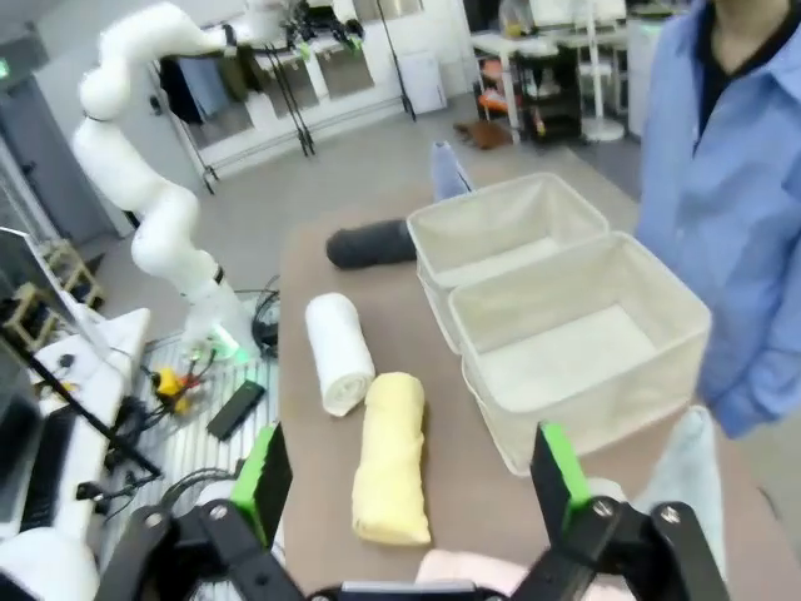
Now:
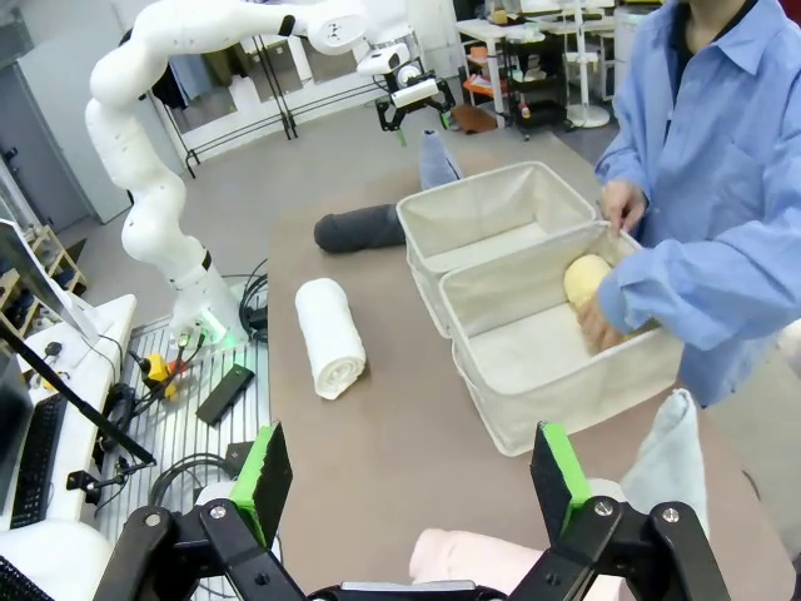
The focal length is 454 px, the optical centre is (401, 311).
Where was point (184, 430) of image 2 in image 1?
[194, 444]
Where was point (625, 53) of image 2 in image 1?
[638, 65]
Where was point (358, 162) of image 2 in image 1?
[374, 178]
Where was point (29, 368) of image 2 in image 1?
[41, 379]
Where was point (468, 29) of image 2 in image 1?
[482, 44]
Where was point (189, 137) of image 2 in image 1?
[206, 153]
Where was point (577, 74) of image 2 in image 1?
[591, 87]
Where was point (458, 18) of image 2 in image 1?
[472, 32]
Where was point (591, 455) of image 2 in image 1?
[604, 474]
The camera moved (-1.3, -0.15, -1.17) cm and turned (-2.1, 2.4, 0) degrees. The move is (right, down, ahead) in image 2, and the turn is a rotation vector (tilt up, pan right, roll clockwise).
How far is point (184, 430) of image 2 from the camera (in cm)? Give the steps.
In image 1: (194, 444)
Lens distortion: too large to triangulate
Depth ≈ 88.5 cm
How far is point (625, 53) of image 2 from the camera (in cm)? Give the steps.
In image 1: (638, 65)
Lens distortion: too large to triangulate
Depth ≈ 245.7 cm
